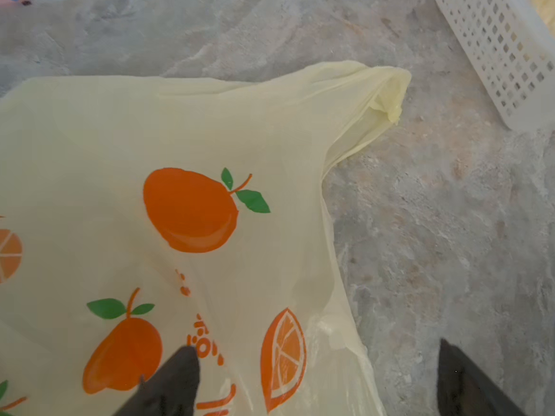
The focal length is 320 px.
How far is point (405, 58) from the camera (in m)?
0.35
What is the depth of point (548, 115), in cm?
28.5
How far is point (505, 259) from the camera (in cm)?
28.2
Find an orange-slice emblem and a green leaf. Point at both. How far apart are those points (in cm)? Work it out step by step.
Orange-slice emblem: at (284, 355), depth ≈ 21.3 cm
Green leaf: at (109, 309), depth ≈ 20.8 cm
Gap across the image ≈ 11.7 cm
Depth gap = 21.3 - 20.8 = 0.5 cm
Total distance = sqrt(gap across the image^2 + depth gap^2) = sqrt(11.7^2 + 0.5^2) = 11.7 cm
